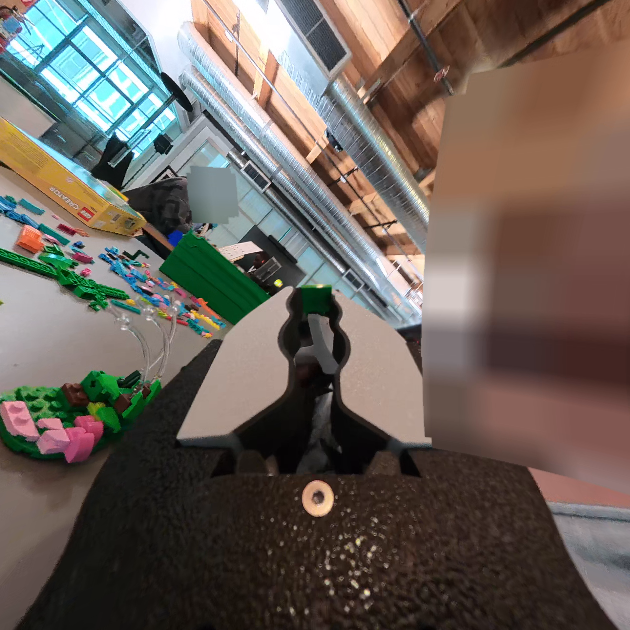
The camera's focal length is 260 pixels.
Along the optical axis, what's the offset from the yellow box at column 64, row 191 to the green bin at column 211, row 276? Answer: 19.2 cm
Is the point at column 17, row 323 or is the point at column 147, row 232 the farther one from the camera? Answer: the point at column 147, row 232
How far back from the lens is the point at column 268, row 103? Answer: 469.5 cm
What's the z-distance of the table at column 51, row 334 from the camera? Answer: 19.6 cm
200 cm — is the point at column 262, row 52 closer than that to the camera? Answer yes or no. Answer: no
In this picture, how far from the camera is the point at column 103, row 252? Answer: 45.0 cm
Camera-to-point at column 239, row 72 range? Answer: 452.7 cm
